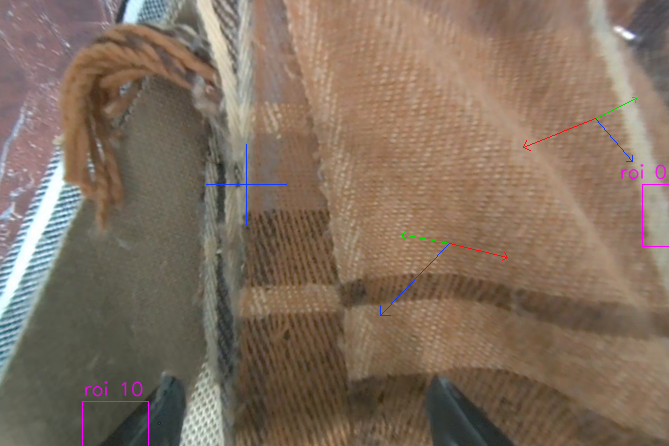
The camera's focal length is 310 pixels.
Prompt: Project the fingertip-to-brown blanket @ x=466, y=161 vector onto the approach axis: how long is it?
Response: 27 mm

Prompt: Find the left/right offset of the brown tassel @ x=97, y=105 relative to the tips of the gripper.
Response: Left by 64 mm

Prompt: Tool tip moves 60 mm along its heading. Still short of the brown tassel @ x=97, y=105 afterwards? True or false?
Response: False

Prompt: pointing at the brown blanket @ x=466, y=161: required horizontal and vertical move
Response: Right by 48 mm, up by 61 mm

